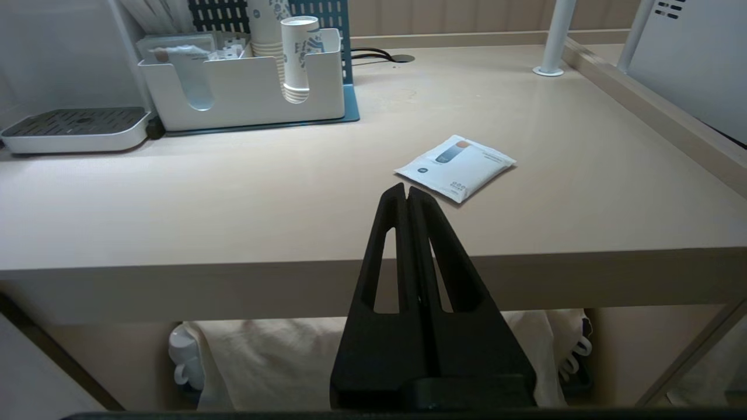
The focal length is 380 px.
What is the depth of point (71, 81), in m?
0.57
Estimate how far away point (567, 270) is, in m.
0.38
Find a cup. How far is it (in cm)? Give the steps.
Location: (302, 35)
Endpoints: (284, 53), (323, 51)
Apparent size = sqrt((323 - 284)**2 + (53 - 51)**2) = 39 px
Physical size ~ 5.6 cm
Depth = focal length * physical size / apparent size = 380 * 5.6 / 39 = 54.6 cm
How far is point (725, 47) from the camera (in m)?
0.49
